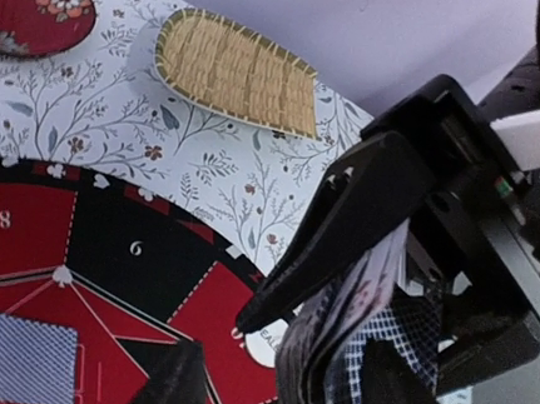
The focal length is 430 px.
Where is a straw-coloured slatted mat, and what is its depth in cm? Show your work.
Position in the image: (238, 73)
Edge pixels: (158, 36), (315, 110)
Size in the image = √((315 - 158)² + (110 - 36)²) = 174 px
Actual size ≈ 20.9 cm
Depth = focal length · actual size / size in the image = 430 · 20.9 / 174 = 51.6 cm
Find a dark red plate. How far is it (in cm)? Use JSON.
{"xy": [26, 11], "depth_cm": 40.2}
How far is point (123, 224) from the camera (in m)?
0.336
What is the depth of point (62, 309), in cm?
26.7
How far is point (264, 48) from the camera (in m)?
0.547
